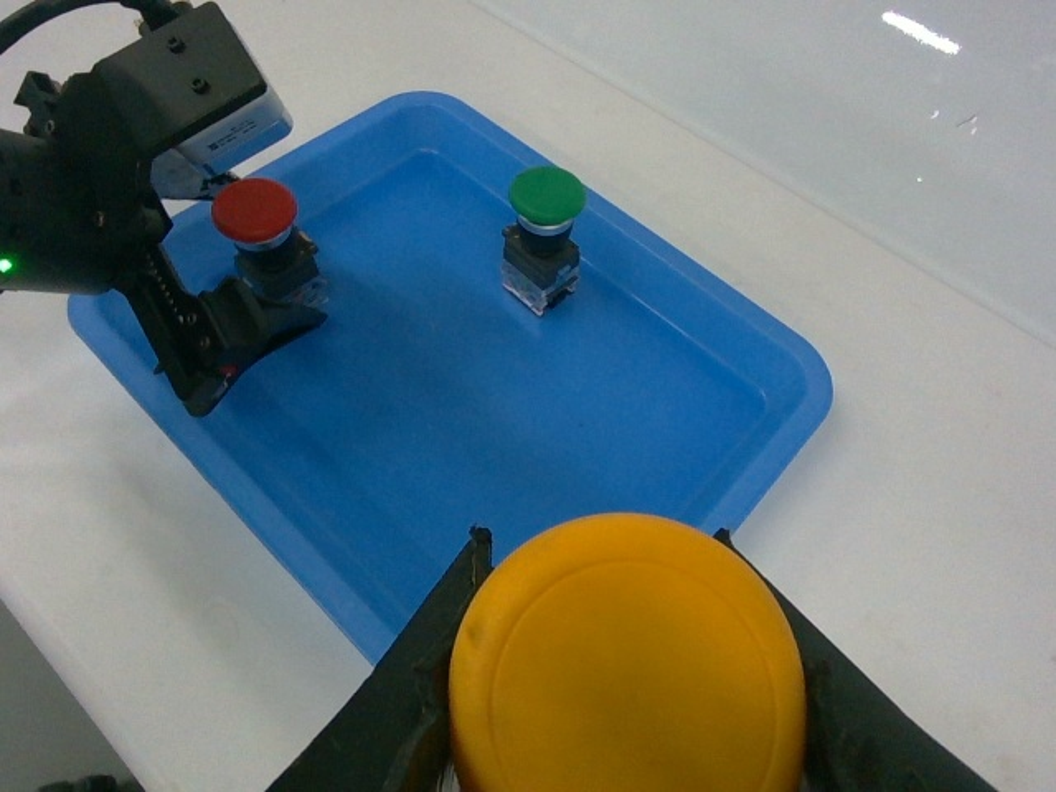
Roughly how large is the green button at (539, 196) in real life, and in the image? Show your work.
Actual size ≈ 3.6 cm
Opposite edges: (510, 196), (584, 196)
Apparent size = 584 − 510 = 74 px
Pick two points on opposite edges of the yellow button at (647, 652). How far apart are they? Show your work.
Actual size ≈ 3.7 cm
Opposite edges: (454, 652), (797, 652)
Apparent size = 797 − 454 = 343 px
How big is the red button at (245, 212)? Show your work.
Actual size ≈ 3.7 cm
Opposite edges: (212, 212), (296, 212)
Apparent size = 296 − 212 = 84 px
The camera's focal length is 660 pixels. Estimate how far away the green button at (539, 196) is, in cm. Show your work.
Distance from the camera = focal length × actual size ÷ apparent size = 660 × 3.6 ÷ 74 = 32.1 cm
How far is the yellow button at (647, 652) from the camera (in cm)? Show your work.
Distance from the camera = focal length × actual size ÷ apparent size = 660 × 3.7 ÷ 343 = 7.1 cm
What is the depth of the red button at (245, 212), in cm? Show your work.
Distance from the camera = focal length × actual size ÷ apparent size = 660 × 3.7 ÷ 84 = 29.1 cm
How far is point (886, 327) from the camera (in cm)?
39.8
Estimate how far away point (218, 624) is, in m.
0.282
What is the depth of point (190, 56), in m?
0.217
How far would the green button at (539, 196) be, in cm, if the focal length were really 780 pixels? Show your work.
Distance from the camera = focal length × actual size ÷ apparent size = 780 × 3.6 ÷ 74 = 37.9 cm
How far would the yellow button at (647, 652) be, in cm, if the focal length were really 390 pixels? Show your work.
Distance from the camera = focal length × actual size ÷ apparent size = 390 × 3.7 ÷ 343 = 4.2 cm
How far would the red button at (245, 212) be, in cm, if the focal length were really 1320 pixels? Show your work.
Distance from the camera = focal length × actual size ÷ apparent size = 1320 × 3.7 ÷ 84 = 58.1 cm
